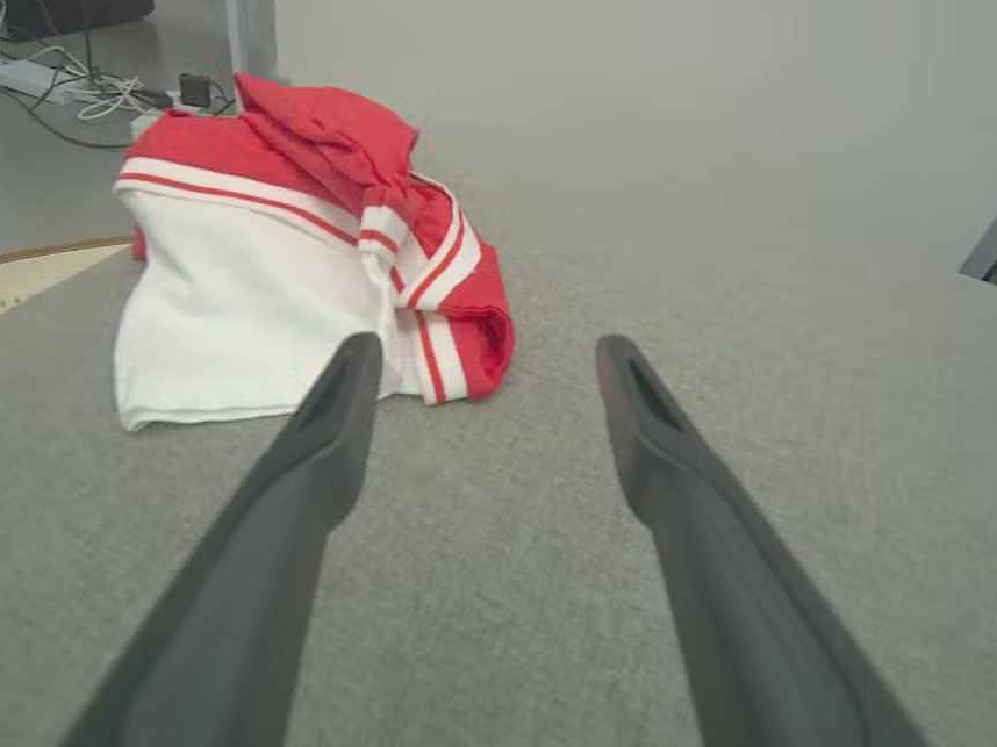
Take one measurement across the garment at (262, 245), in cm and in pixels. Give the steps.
True span ≈ 14.3 cm
Edge pixels: (147, 255), (474, 227)
Span in the image = √((474 - 147)² + (255 - 227)²) = 328 px
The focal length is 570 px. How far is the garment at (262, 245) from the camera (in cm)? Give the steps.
Depth = focal length × true span / span in the image = 570 × 14.3 / 328 = 24.9 cm
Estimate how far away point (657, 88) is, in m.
0.70
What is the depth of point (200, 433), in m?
0.20
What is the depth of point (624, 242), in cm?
33.8
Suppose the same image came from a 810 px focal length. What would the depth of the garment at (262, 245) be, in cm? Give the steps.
Depth = focal length × true span / span in the image = 810 × 14.3 / 328 = 35.3 cm
